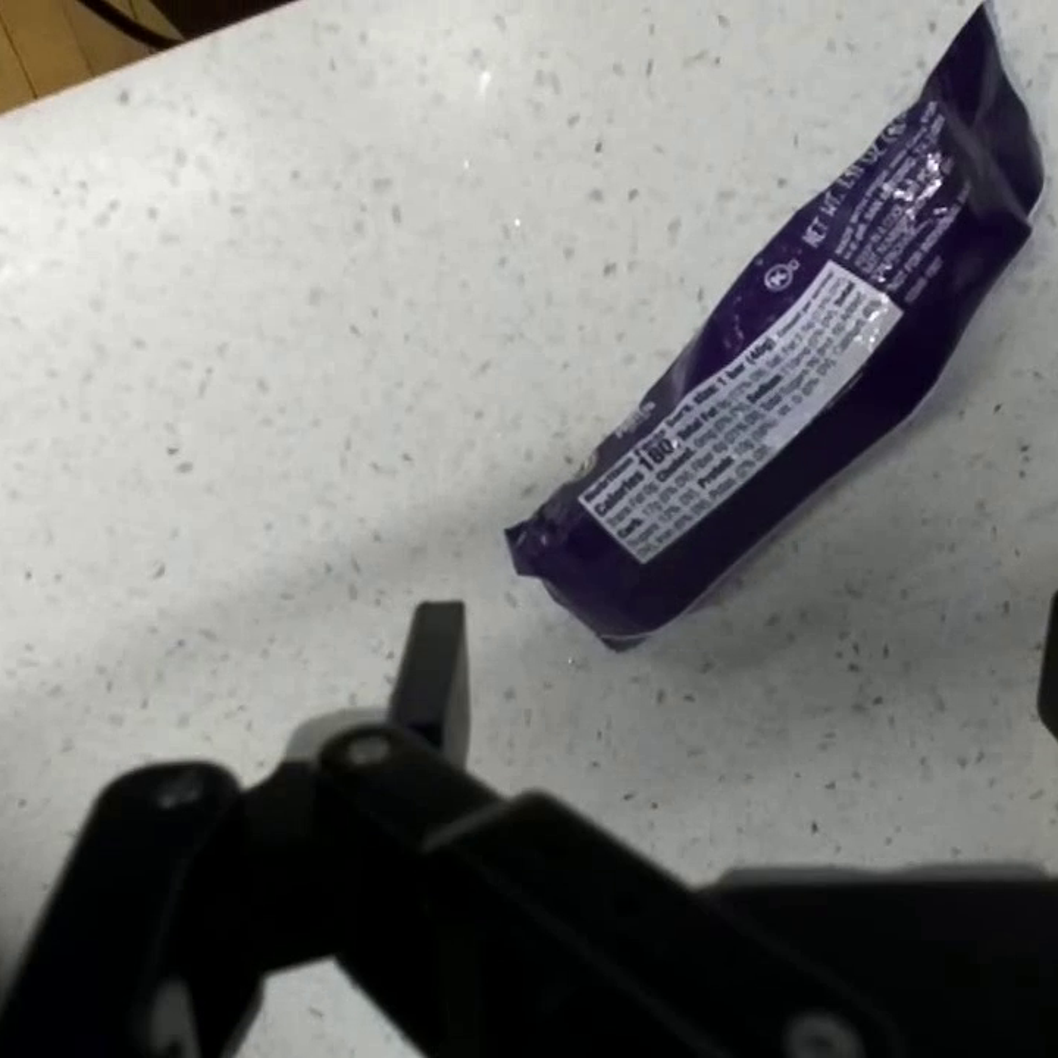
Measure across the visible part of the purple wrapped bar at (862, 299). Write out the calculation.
Real size ≈ 14.0 cm
Edge pixels: (576, 618), (1029, 115)
Size in the image = √((1029 - 576)² + (618 - 115)²) = 677 px
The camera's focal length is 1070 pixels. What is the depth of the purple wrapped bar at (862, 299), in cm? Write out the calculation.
Depth = focal length × real size / size in the image = 1070 × 14.0 / 677 = 22.1 cm
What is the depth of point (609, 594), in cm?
21.8
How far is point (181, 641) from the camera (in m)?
0.237
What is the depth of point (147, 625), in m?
0.236
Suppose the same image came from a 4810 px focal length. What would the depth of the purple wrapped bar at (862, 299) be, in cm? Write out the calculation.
Depth = focal length × real size / size in the image = 4810 × 14.0 / 677 = 99.5 cm
